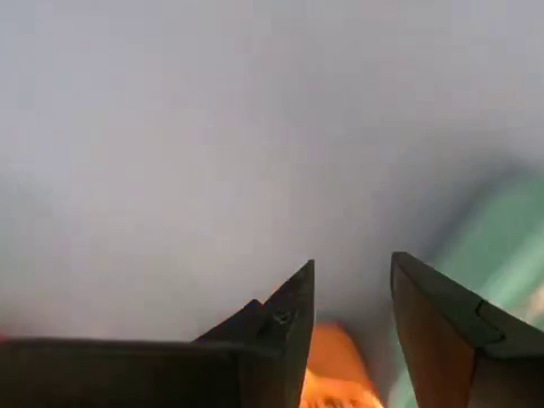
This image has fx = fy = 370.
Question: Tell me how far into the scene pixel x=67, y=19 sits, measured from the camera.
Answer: about 170 mm

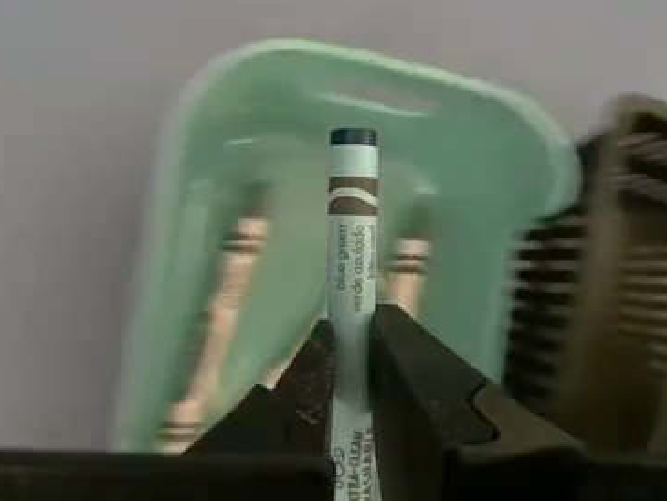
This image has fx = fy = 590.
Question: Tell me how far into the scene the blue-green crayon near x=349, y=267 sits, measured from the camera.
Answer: about 101 mm

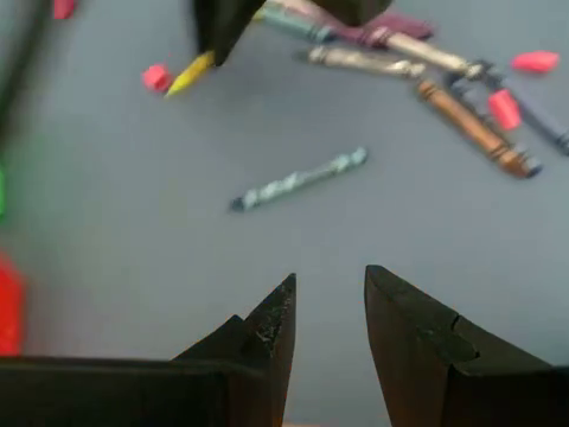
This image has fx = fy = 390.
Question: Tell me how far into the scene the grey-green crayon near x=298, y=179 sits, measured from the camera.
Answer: about 237 mm

